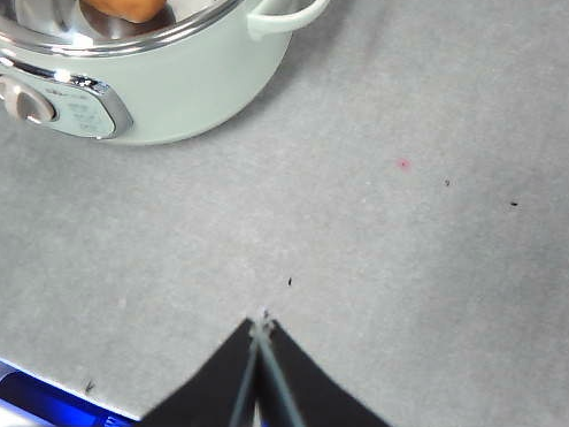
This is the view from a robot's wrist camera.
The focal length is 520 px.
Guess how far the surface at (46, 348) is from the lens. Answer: about 36.9 cm
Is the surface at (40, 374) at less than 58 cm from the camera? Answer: yes
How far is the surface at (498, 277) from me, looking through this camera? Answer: about 39.8 cm
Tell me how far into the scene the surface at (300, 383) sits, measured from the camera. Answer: about 9.4 cm
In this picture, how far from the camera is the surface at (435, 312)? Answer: about 38.8 cm
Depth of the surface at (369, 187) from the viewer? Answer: about 41.7 cm
